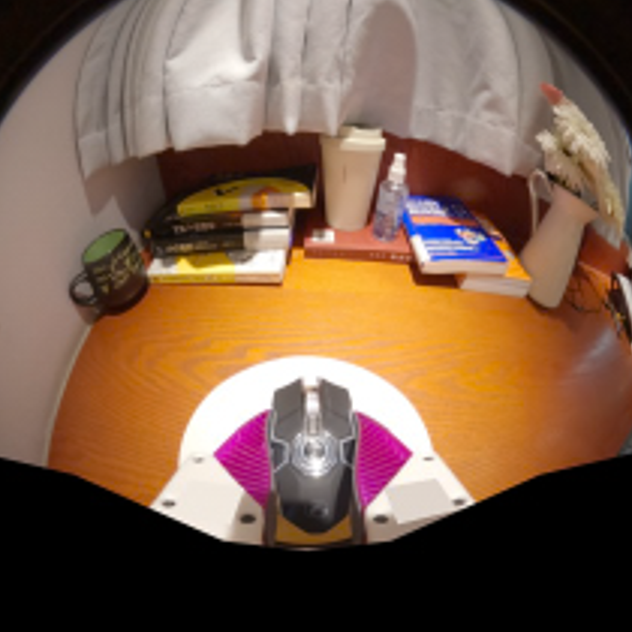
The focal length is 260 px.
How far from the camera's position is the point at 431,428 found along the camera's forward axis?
0.222 meters

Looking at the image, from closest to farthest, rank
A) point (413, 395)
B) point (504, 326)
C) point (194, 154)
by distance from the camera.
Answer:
point (413, 395)
point (504, 326)
point (194, 154)

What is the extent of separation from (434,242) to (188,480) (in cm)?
38.3

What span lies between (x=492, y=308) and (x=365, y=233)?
8.96 inches

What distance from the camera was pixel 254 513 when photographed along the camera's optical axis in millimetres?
65

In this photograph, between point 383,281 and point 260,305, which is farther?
point 383,281

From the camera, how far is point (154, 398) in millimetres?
233

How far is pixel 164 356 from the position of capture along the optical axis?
0.884 feet

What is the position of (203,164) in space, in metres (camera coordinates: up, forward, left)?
(0.294, 0.412, 0.216)

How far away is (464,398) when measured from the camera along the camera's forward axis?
24.0cm

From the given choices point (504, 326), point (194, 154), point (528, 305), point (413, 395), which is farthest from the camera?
point (194, 154)

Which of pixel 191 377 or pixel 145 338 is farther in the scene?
pixel 145 338

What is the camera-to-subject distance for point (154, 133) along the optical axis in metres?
0.184

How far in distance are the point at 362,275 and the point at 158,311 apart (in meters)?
0.291

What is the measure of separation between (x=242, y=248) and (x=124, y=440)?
0.945 feet

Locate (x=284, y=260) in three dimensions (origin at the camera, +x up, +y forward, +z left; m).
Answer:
(0.076, 0.352, 0.043)

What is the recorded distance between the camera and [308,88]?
199 mm

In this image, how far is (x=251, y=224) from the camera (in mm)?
334

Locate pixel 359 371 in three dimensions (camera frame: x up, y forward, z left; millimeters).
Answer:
(-56, 261, -44)

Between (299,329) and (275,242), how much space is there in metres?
0.126

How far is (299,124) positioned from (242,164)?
23.0cm

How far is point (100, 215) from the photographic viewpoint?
0.281 meters
